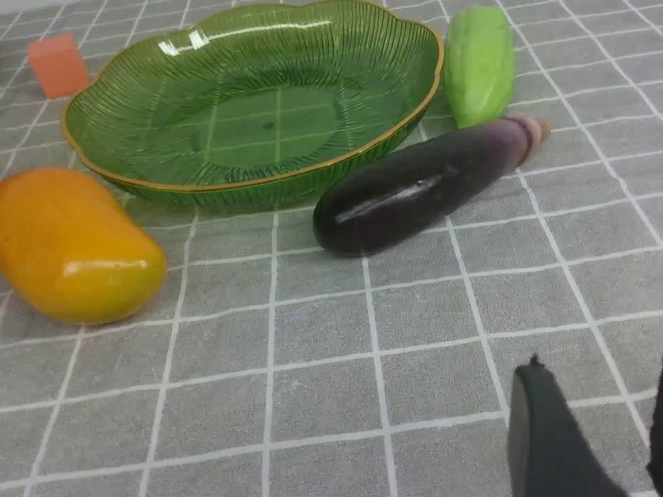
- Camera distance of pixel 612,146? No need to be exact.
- About 14 inches from the camera.
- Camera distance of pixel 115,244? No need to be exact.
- About 12 inches from the camera.
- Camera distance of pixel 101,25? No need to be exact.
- About 25 inches from the camera.
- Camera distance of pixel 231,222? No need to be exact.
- About 14 inches from the camera.
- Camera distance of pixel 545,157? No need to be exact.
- About 14 inches from the camera.
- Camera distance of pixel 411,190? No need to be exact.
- About 12 inches from the camera.
